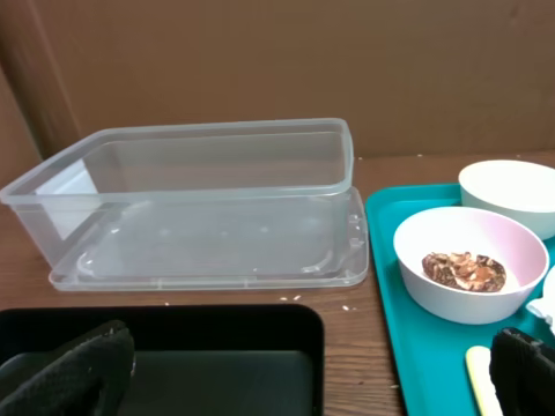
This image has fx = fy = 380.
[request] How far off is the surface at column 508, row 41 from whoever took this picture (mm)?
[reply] 488 millimeters
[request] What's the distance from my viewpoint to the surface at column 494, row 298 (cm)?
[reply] 25.1 centimeters
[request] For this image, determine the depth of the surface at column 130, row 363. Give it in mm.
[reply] 100 millimeters
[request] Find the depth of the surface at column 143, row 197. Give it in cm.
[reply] 32.9 centimeters
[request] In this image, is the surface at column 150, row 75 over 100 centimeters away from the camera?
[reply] No
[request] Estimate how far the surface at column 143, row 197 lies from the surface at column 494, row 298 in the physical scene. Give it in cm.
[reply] 28.6 centimeters
